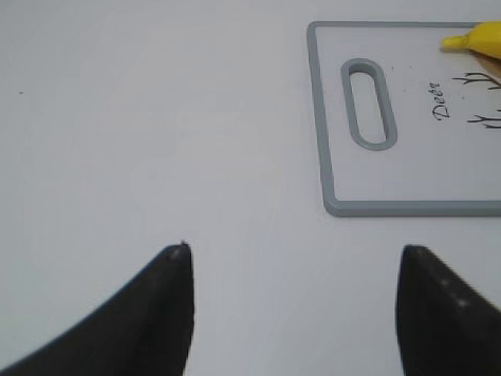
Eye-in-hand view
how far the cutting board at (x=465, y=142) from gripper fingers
35.0 centimeters
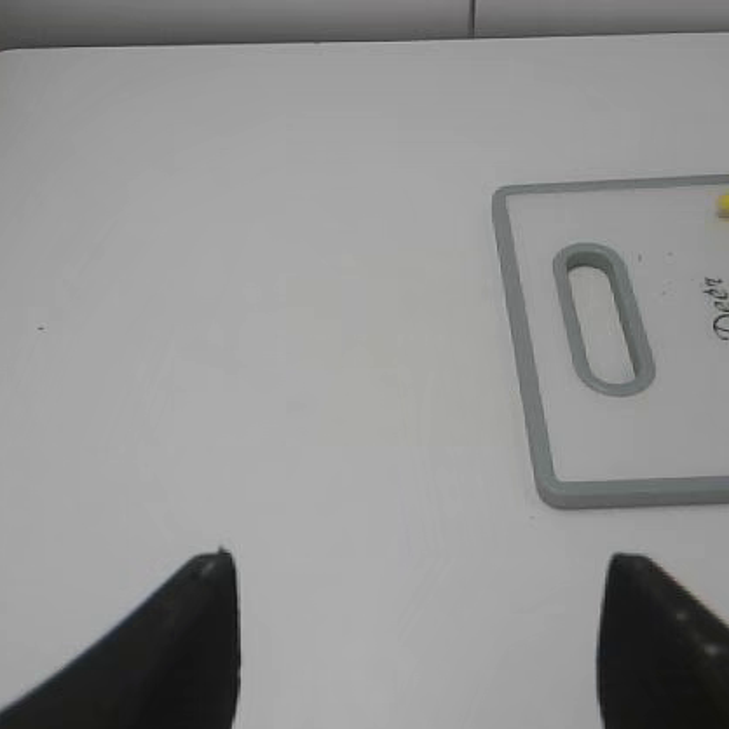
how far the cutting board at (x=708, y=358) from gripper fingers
35.2 centimeters
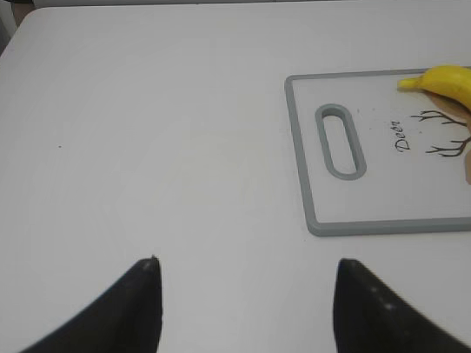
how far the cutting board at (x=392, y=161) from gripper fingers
35.2 centimeters
